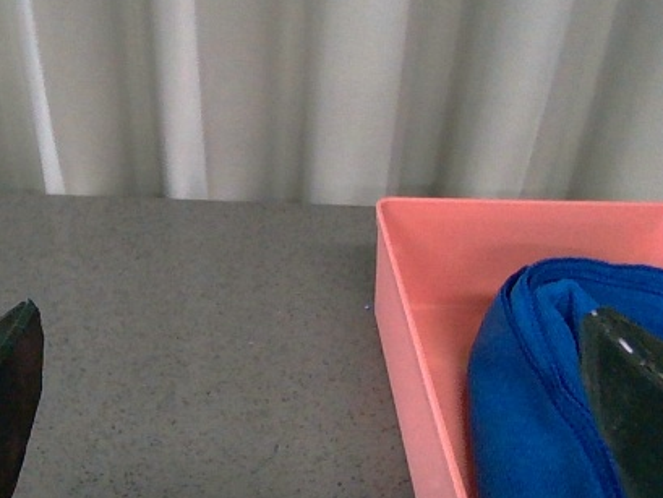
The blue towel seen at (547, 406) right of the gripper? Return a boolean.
True
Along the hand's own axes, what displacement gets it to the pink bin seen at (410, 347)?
Move the gripper 0.089m right, 0.211m down and 0.207m forward.
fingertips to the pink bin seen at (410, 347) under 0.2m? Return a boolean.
False
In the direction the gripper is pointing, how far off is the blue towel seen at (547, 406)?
0.193m or so.
